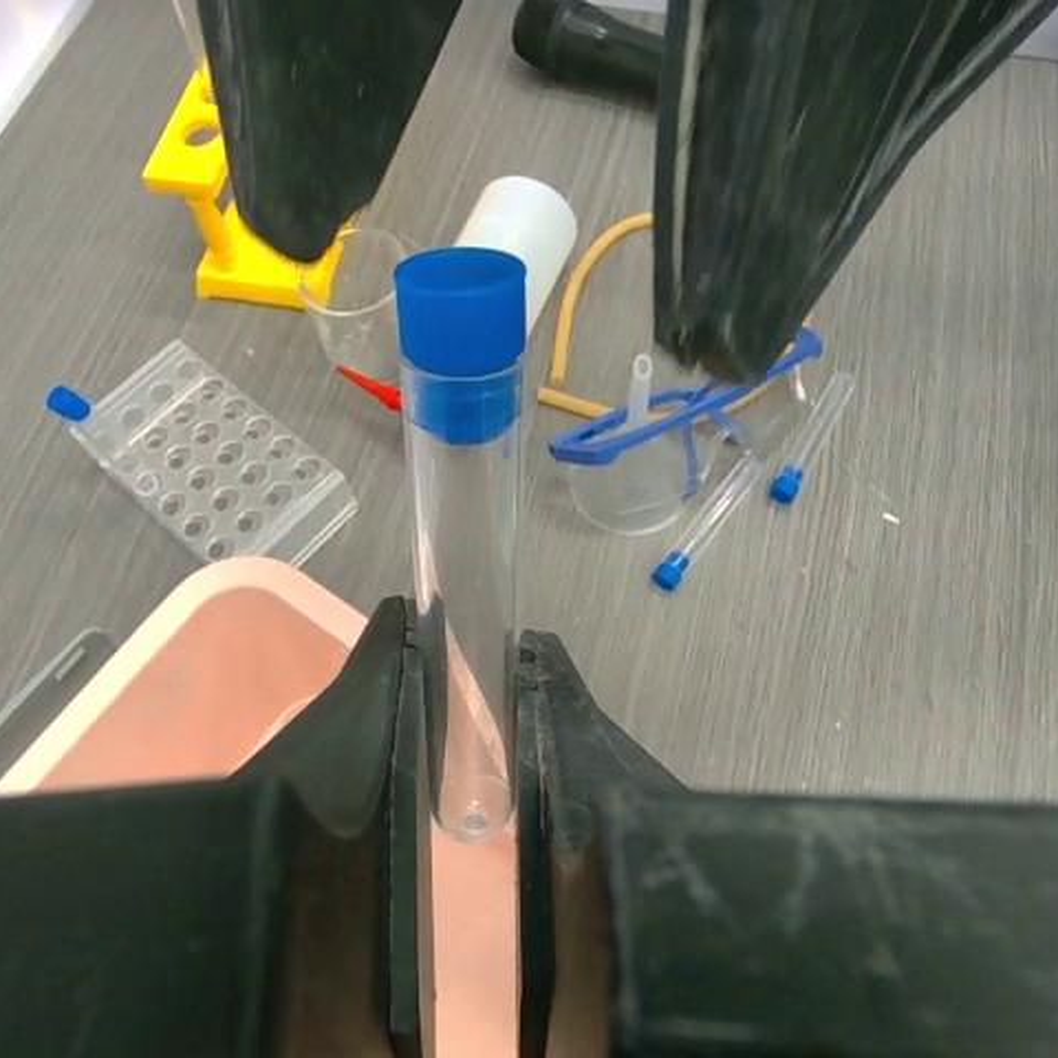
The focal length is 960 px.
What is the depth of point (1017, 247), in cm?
54.0
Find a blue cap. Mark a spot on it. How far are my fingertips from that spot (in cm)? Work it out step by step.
Where the fingertips would meet: pixel (481, 649), depth ≈ 14.9 cm
Blue cap: pixel (459, 285), depth ≈ 8.8 cm
Ahead = object depth − fingertip depth = 8.8 − 14.9 = -6.1 cm
Right of the fingertips ≈ -0.1 cm
Down from the fingertips ≈ -4.1 cm
Total distance = √(ahead² + right² + down²) = √((-6.1)² + (-0.1)² + (-4.1)²) = 7.4 cm
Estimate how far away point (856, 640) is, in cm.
44.6
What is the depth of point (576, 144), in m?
0.60
